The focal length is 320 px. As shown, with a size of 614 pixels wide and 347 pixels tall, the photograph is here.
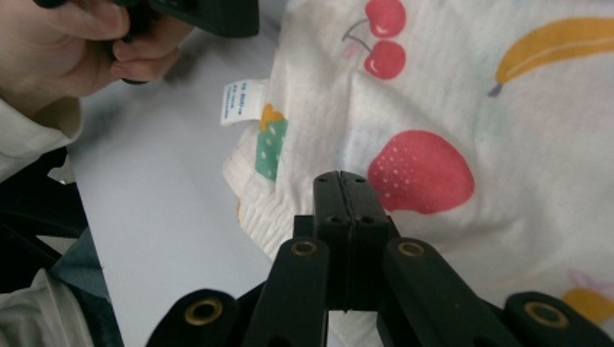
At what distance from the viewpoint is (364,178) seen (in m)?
0.098

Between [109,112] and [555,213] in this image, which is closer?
[555,213]

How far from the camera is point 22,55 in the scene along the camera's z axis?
15.8 centimetres

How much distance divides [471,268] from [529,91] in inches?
2.50

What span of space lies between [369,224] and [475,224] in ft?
0.134

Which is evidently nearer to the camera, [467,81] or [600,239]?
[600,239]

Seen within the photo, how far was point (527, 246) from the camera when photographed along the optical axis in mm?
93

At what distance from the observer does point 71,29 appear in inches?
5.34

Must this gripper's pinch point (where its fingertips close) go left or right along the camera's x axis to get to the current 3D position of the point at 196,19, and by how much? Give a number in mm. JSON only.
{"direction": "left", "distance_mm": 47}

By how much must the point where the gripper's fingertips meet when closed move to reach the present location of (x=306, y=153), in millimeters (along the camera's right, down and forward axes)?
(-9, -14, 12)

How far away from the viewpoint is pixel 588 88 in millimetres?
96

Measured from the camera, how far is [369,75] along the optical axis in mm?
123

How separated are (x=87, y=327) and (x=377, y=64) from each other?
33.7 cm

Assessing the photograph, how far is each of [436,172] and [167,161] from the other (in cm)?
16.8

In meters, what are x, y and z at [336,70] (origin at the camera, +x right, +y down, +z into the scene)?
(0.012, -0.040, 0.121)

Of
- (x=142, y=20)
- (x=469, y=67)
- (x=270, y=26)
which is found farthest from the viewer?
(x=270, y=26)

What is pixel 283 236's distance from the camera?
0.128m

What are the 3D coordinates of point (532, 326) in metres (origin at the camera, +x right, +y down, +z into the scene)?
(0.035, 0.024, 0.049)

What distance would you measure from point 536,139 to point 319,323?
97 mm

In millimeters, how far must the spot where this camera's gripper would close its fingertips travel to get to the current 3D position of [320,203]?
32

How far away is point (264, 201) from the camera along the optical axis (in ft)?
0.469

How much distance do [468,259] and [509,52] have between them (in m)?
0.072

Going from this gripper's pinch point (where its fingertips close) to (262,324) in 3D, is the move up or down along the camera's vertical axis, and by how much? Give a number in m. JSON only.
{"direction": "down", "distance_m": 0.017}

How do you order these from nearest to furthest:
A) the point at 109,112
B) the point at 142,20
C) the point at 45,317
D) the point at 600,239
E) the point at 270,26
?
the point at 600,239 < the point at 142,20 < the point at 270,26 < the point at 109,112 < the point at 45,317

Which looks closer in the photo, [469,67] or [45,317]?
[469,67]

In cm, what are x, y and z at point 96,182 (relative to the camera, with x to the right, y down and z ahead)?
(-16.0, 0.7, 23.8)

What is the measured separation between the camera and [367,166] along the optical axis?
111 mm
